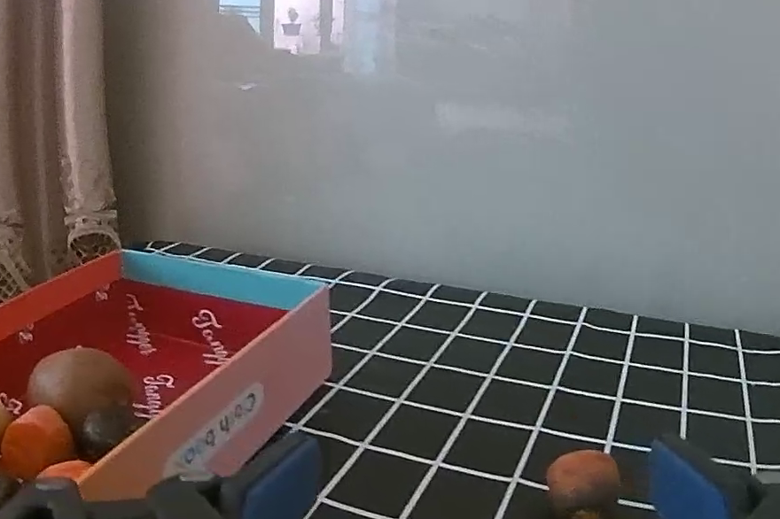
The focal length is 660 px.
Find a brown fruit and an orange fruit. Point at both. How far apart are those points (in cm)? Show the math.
Brown fruit: pixel (581, 481), depth ~ 25.6 cm
Orange fruit: pixel (35, 440), depth ~ 24.0 cm
Difference across the image ~ 24.0 cm
Depth difference = 25.6 - 24.0 = 1.6 cm
Straight-line distance = sqrt(difference across the image**2 + depth difference**2) = sqrt(24.0**2 + 1.6**2) = 24.1 cm
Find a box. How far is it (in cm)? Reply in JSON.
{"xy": [192, 352], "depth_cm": 37.8}
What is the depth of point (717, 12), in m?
0.414
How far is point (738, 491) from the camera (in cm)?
9.3
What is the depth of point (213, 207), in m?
0.597
